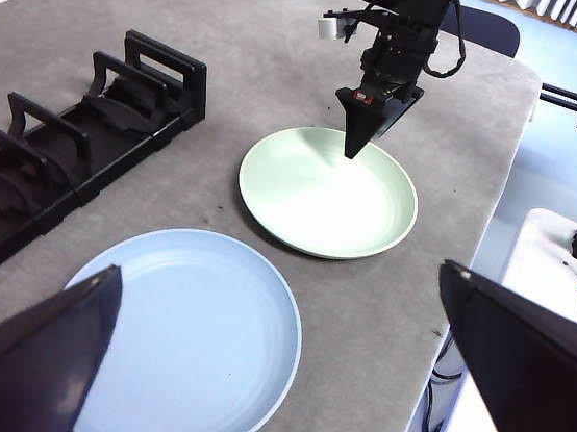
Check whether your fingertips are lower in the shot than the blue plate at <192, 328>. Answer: No
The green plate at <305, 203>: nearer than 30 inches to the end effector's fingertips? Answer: Yes
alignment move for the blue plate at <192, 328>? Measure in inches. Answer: Left: 3.0 inches / down: 7.4 inches
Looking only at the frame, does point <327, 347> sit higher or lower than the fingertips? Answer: Lower
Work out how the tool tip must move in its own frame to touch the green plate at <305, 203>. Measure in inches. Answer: Right: 1.0 inches / down: 5.3 inches / forward: 14.6 inches
